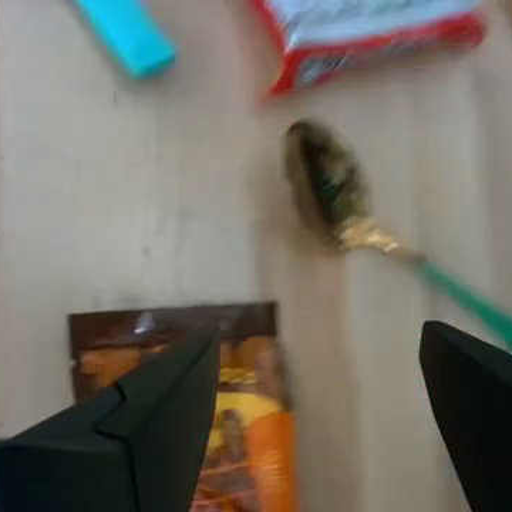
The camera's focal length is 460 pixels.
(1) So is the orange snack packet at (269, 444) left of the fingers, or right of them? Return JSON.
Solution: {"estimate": "left"}
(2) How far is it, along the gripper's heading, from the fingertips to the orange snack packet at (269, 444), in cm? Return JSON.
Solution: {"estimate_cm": 3.7}
